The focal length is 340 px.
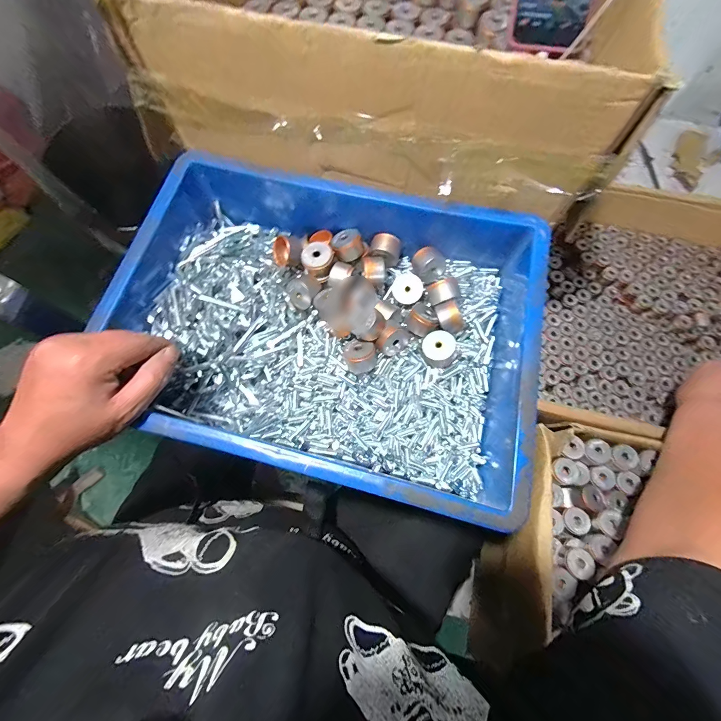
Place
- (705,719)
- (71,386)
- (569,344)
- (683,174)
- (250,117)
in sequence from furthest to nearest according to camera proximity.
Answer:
(683,174) > (569,344) > (250,117) > (71,386) > (705,719)

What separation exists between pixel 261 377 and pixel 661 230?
682 mm

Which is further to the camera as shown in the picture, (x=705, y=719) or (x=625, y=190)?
(x=625, y=190)

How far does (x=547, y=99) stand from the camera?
0.258 meters

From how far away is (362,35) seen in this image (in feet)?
0.815

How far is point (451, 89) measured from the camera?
0.266 metres

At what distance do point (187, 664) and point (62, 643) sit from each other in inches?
2.54

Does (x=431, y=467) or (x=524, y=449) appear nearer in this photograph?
(x=524, y=449)

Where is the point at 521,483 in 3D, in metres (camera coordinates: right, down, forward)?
(0.127, 0.097, 0.269)

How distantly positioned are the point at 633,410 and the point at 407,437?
0.367m

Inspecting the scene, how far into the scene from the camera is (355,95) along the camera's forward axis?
0.940 feet

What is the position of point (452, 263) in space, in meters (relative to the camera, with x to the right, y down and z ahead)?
(0.110, -0.117, 0.408)

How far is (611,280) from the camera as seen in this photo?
0.554 metres

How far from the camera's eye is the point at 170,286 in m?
0.370

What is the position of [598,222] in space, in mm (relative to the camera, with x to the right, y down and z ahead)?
(405, -235, 579)

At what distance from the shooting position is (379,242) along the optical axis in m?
0.395

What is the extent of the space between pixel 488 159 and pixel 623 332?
40.5 cm

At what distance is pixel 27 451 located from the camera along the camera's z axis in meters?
0.242

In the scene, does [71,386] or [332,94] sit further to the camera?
[332,94]

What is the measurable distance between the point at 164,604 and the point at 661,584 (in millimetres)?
320

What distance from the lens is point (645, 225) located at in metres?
0.568

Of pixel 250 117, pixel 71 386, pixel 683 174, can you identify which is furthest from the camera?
pixel 683 174

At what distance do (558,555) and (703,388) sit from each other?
260 mm
